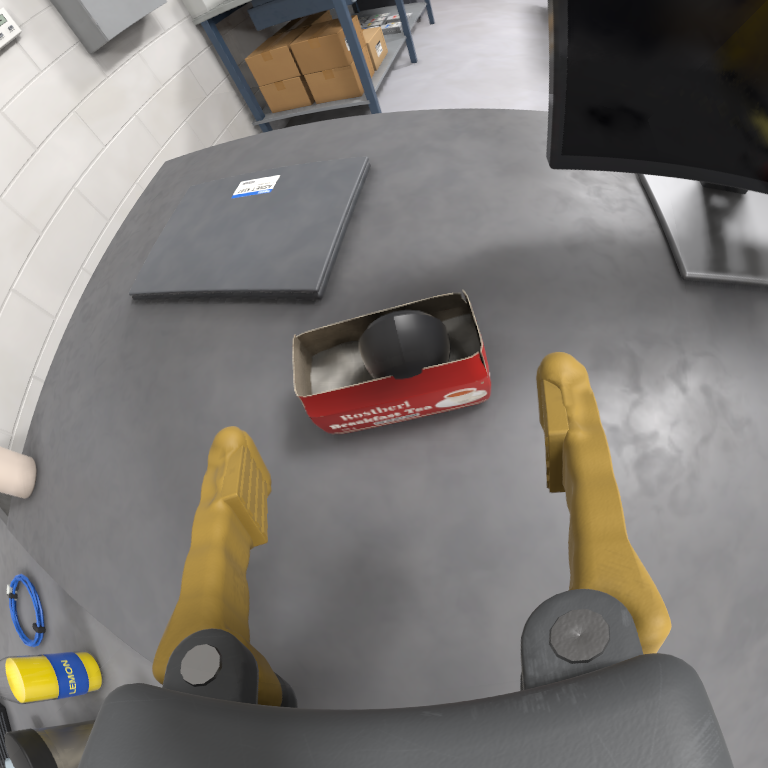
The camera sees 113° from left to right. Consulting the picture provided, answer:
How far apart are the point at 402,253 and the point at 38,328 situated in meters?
1.213

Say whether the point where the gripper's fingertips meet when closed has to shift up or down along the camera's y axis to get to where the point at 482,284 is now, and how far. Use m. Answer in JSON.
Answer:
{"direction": "up", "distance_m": 0.108}

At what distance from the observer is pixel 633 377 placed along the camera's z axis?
0.937 feet

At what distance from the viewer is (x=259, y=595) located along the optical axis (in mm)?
293

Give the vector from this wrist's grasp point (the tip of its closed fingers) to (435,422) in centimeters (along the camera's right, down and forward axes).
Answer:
(3.9, 1.7, 18.0)

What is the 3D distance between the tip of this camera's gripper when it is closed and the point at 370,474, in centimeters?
18.7

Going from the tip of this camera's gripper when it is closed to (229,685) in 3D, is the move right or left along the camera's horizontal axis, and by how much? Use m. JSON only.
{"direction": "left", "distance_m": 0.029}

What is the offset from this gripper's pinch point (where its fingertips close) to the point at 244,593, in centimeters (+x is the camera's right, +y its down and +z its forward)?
(-3.9, 4.0, -4.9)

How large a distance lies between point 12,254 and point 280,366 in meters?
1.133

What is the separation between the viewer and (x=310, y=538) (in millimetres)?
303

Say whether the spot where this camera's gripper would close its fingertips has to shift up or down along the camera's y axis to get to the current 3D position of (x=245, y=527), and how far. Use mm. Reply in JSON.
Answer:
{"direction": "down", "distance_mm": 29}

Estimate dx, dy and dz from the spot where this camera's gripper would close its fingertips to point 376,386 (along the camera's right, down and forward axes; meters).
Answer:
(-0.008, -0.013, 0.123)

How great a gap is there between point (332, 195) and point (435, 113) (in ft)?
0.764

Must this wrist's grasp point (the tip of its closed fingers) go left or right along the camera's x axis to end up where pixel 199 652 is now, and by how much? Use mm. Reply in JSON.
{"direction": "left", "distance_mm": 37}

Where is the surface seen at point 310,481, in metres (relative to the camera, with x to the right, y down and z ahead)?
(-0.063, 0.083, 0.322)

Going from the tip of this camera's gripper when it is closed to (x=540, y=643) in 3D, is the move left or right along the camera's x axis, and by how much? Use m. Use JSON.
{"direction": "right", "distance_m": 0.020}

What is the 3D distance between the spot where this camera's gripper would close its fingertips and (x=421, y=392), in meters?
0.138

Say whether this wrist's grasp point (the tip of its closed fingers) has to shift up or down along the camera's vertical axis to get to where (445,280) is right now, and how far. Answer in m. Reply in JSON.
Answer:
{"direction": "up", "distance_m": 0.114}

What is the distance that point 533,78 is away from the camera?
1.648 meters

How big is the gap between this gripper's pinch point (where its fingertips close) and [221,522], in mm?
66
